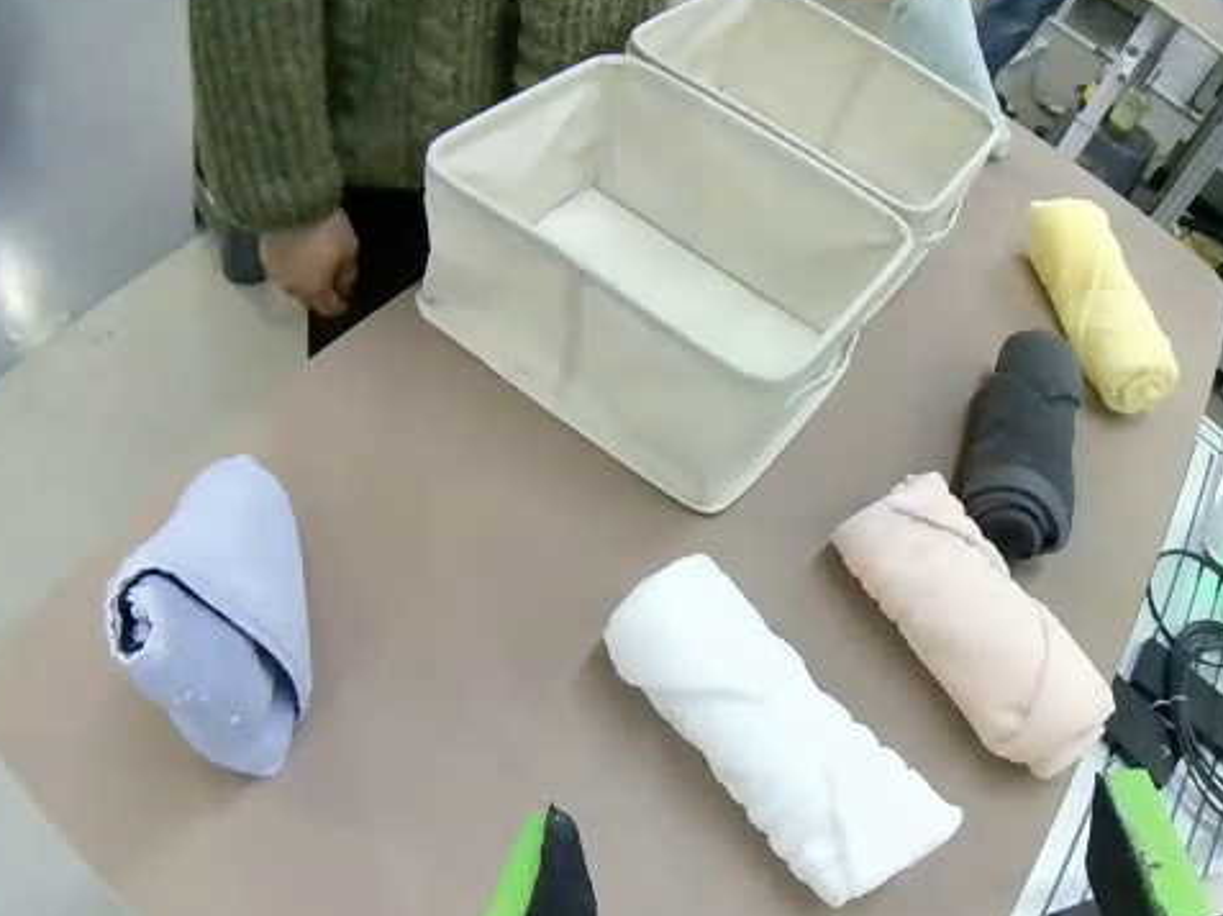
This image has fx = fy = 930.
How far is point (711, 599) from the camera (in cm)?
50.6
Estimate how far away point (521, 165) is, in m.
0.63
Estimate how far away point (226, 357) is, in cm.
153.3
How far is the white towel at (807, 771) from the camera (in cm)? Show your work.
Physical size ≈ 20.8 cm
Opposite edges: (631, 593), (904, 869)
Size in the image = sqrt((904 - 631)^2 + (869 - 593)^2) = 388 px
Depth = focal length * physical size / size in the image = 930 * 20.8 / 388 = 49.9 cm
